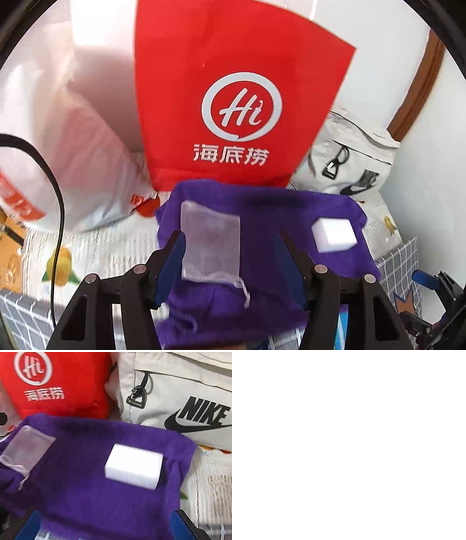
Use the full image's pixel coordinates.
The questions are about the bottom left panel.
What distance separates the beige Nike bag seen at (192, 396) from the camera (m)? Return JSON.
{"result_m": 0.245}

What's the distance from my viewpoint to the surface at (150, 534) (m)? Return JSON.
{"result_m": 0.195}

Compute the depth of the red paper bag seen at (47, 369) in camera coordinates. Give it in m. Return JSON.
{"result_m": 0.258}

Looking at this photo, what's the depth of the towel seen at (91, 491) (m)? Return JSON.
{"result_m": 0.250}

In terms of depth, which comes first from the camera: the surface at (120, 447) or the surface at (73, 415)? Return JSON.
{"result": "surface at (120, 447)"}

Tell me whether the surface at (181, 505) is closer to the camera than the surface at (62, 452). Return JSON.
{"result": true}

So is the surface at (157, 490) further from the camera than 0.1m, would you say? Return JSON.
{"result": true}

camera to the surface at (73, 500) distance pls
Give it in m. Return JSON.
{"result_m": 0.240}

